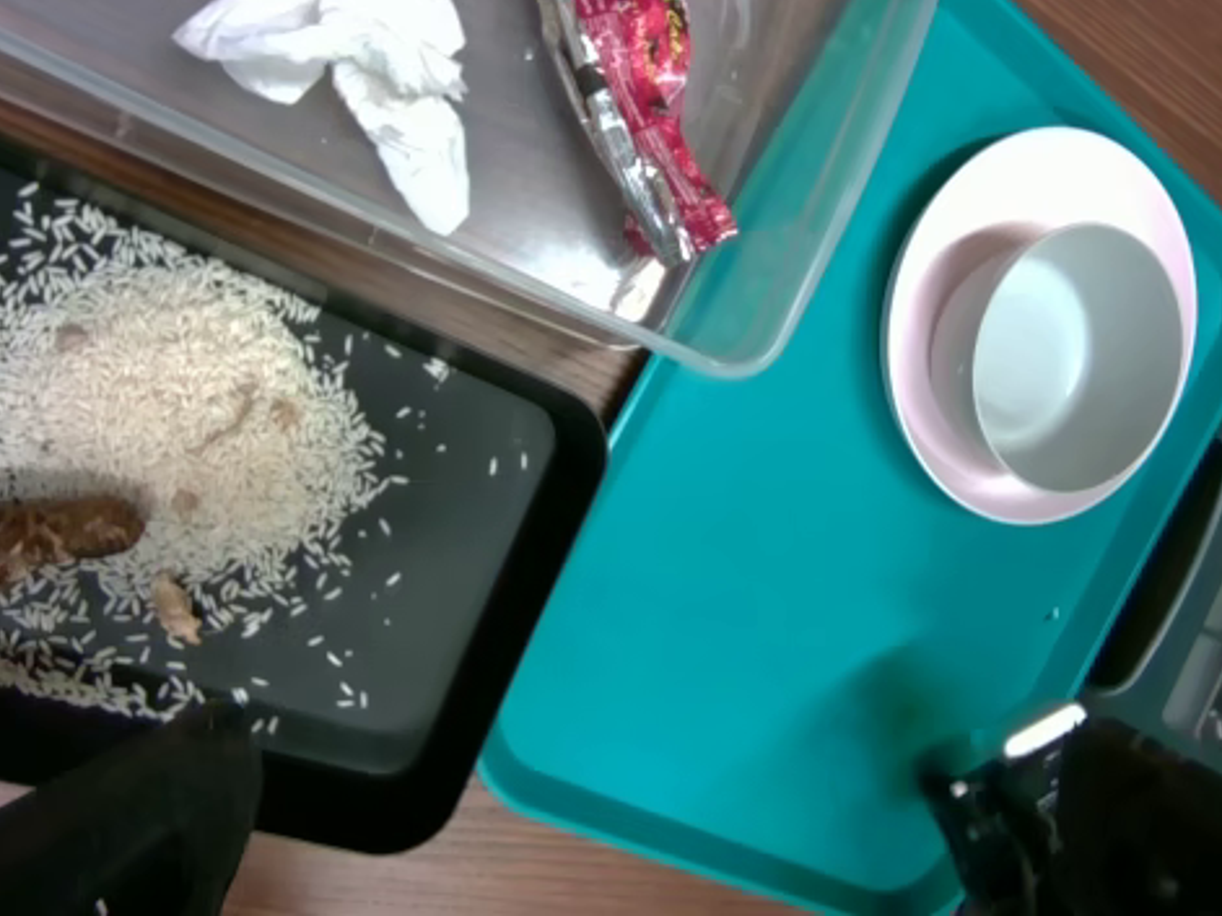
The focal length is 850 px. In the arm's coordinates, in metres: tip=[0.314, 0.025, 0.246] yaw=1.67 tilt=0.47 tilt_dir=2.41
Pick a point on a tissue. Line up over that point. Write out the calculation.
Tissue: at (374, 32)
Going straight down, the gripper lands at: (433, 449)
Gap right in the image ~ -0.020 m
Gap up in the image ~ 0.135 m
Image right, in the arm's axes = (cos(yaw), sin(yaw)) = (cos(1.67), sin(1.67)) = (-0.099, 0.995)
Image up, in the arm's axes = (-sin(yaw), cos(yaw)) = (-0.995, -0.099)
Move = gap right * image right + gap up * image up = -0.020 * (-0.099, 0.995) + 0.135 * (-0.995, -0.099) = (-0.132, -0.033) m
Target = tip + move = (0.314, 0.025) + (-0.132, -0.033) = (0.182, -0.008) m
Length of the move = sqrt((-0.132)**2 + (-0.033)**2) = 0.136 m
Lined up before moving (within 0.02 m)? 0.136 >= 0.02, so no
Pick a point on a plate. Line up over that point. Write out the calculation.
Plate: at (1054, 177)
Going straight down, the gripper lands at: (433, 449)
Gap right in the image ~ 0.284 m
Gap up in the image ~ 0.120 m
Image right, in the arm's axes = (cos(yaw), sin(yaw)) = (cos(1.67), sin(1.67)) = (-0.099, 0.995)
Image up, in the arm's axes = (-sin(yaw), cos(yaw)) = (-0.995, -0.099)
Move = gap right * image right + gap up * image up = 0.284 * (-0.099, 0.995) + 0.120 * (-0.995, -0.099) = (-0.148, 0.271) m
Target = tip + move = (0.314, 0.025) + (-0.148, 0.271) = (0.166, 0.296) m
Length of the move = sqrt((-0.148)**2 + 0.271**2) = 0.309 m
Lined up before moving (within 0.02 m)? 0.309 >= 0.02, so no
